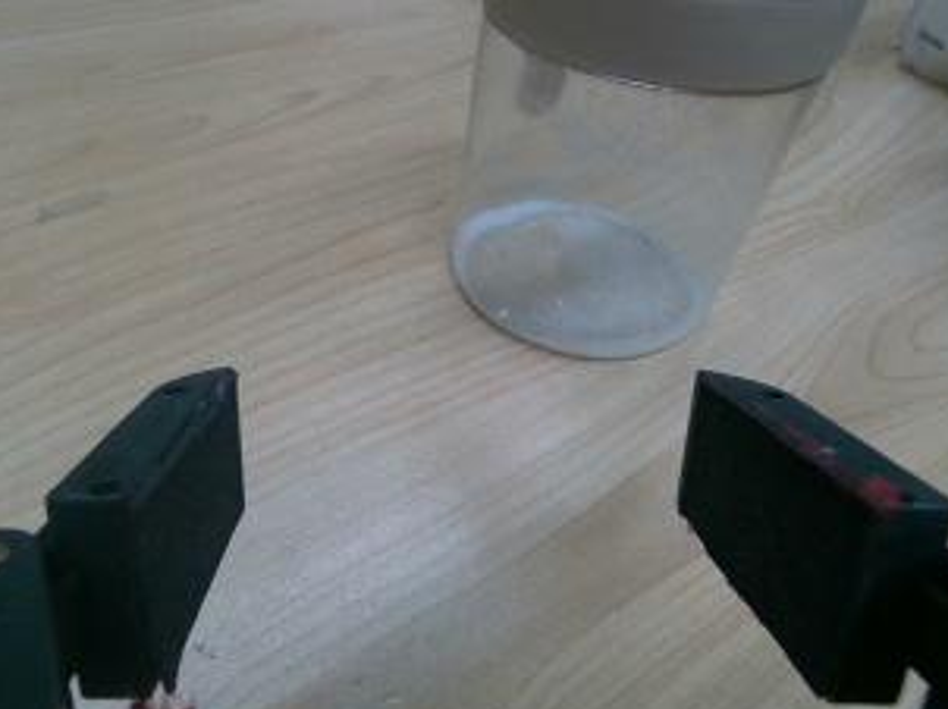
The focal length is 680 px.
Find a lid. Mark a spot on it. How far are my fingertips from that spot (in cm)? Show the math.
Where the fingertips would meet: pixel (457, 422), depth ≈ 11.4 cm
Lid: pixel (711, 45), depth ≈ 13.0 cm
Ahead = object depth - fingertip depth = 13.0 - 11.4 = 1.6 cm
Right of the fingertips ≈ 5.0 cm
Down from the fingertips ≈ -7.1 cm
Distance = sqrt(ahead^2 + right^2 + down^2) = sqrt(1.6^2 + 5.0^2 + (-7.1)^2) = 8.8 cm
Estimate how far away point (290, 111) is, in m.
0.274
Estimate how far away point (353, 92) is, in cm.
28.9
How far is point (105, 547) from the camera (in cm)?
6.6
